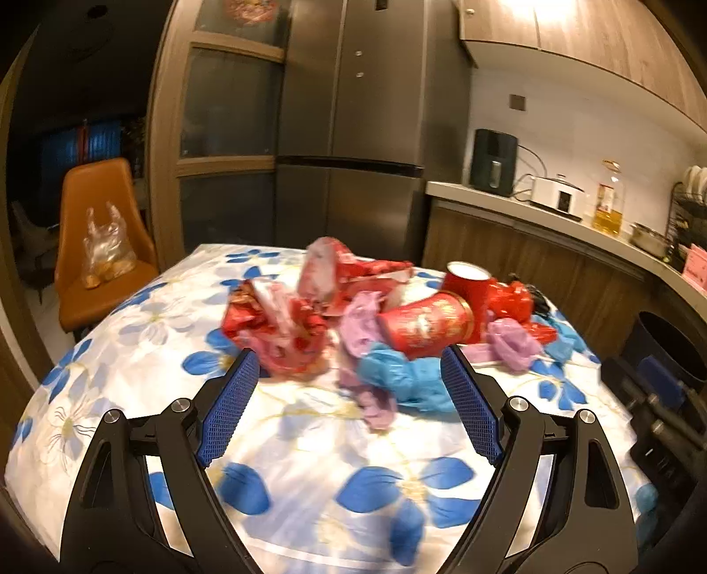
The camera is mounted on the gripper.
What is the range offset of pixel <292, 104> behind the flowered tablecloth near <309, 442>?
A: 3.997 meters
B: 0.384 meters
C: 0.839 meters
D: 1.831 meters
C: 0.839 meters
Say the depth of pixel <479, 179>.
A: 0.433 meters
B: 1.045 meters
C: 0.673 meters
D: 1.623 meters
B: 1.045 meters
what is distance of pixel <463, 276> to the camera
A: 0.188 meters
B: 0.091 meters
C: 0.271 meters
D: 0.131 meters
C: 0.271 meters
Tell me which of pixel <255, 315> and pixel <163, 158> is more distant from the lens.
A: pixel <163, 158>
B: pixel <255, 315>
A: pixel <163, 158>
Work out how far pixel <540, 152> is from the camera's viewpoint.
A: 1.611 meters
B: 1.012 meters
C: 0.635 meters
B: 1.012 meters
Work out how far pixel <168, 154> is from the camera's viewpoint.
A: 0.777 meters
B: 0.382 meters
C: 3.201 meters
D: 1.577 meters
A: 0.777 meters
